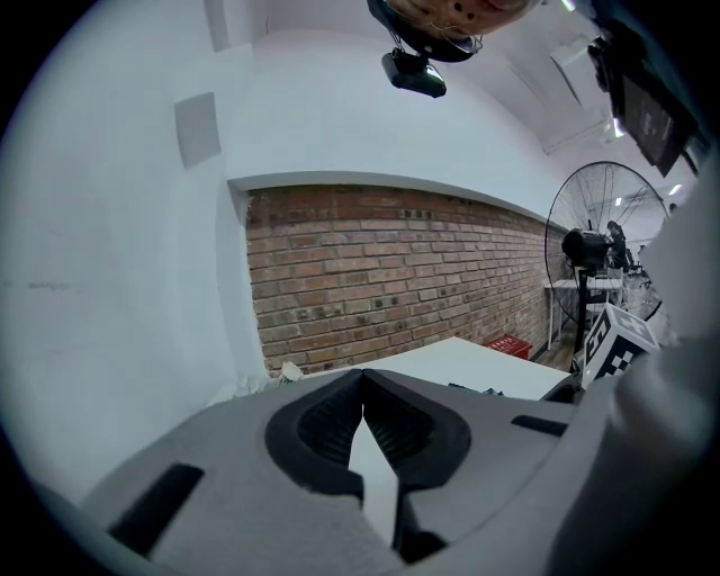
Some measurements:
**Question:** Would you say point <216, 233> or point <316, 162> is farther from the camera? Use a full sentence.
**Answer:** Depth comparison of point <216, 233> and point <316, 162>: the farther is point <316, 162>.

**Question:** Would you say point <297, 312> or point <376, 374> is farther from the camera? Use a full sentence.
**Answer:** Depth comparison of point <297, 312> and point <376, 374>: the farther is point <297, 312>.

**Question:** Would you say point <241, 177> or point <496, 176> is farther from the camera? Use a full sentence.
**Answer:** Depth comparison of point <241, 177> and point <496, 176>: the farther is point <496, 176>.

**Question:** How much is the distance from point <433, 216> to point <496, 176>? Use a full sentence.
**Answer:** The distance separating point <433, 216> and point <496, 176> is roughly 613 millimetres.

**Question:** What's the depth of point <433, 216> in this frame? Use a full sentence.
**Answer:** From where the picture was taken, point <433, 216> is about 839 millimetres away.

